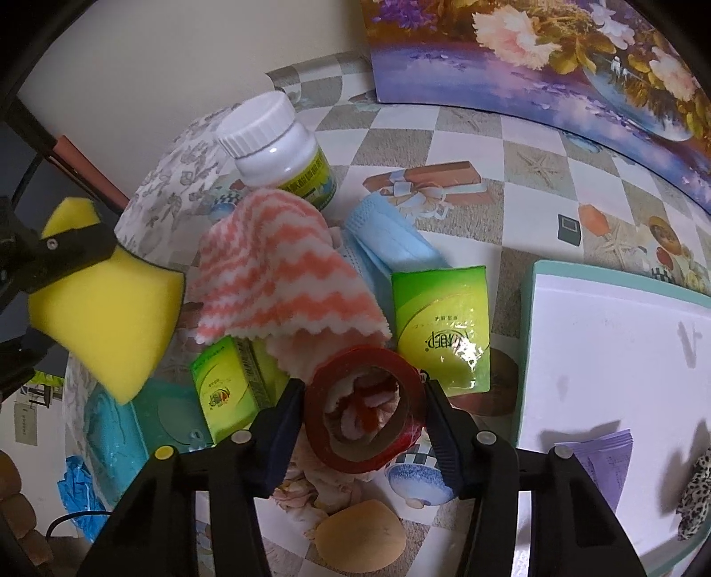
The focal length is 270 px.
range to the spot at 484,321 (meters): 0.12
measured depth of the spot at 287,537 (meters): 0.13
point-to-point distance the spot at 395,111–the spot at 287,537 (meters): 0.40
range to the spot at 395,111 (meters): 0.24
